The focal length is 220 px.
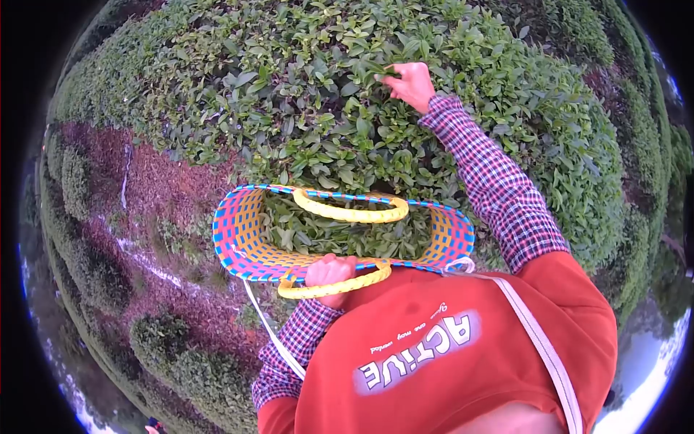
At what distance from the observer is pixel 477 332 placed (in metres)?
0.174

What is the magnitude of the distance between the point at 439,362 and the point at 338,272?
208 mm

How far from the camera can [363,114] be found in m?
0.368

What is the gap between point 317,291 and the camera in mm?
235

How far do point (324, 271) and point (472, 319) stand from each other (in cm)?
22.6

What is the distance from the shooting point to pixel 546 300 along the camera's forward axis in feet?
0.492

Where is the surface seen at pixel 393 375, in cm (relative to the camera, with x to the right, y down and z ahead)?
(3.0, 13.9, 17.1)

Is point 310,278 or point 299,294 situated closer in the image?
point 299,294

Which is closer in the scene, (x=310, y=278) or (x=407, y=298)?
(x=407, y=298)

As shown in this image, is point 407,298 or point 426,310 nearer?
point 426,310

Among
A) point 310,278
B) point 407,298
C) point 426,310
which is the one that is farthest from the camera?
point 310,278

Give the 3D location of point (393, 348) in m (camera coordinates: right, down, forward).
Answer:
(0.033, 0.125, 0.201)

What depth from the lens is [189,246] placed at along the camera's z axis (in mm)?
1431

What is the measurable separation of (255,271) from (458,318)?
36.0cm

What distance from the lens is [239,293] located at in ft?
4.855

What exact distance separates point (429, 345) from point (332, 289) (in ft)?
0.386

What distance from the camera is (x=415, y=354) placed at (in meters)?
0.183

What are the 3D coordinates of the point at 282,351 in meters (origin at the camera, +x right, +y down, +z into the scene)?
(-0.125, 0.199, 0.297)

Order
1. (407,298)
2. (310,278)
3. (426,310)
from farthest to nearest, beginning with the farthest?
(310,278), (407,298), (426,310)

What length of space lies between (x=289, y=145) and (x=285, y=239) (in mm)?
211

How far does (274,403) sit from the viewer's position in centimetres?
22.1

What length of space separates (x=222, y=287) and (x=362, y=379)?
1588mm

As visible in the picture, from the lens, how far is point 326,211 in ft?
0.781
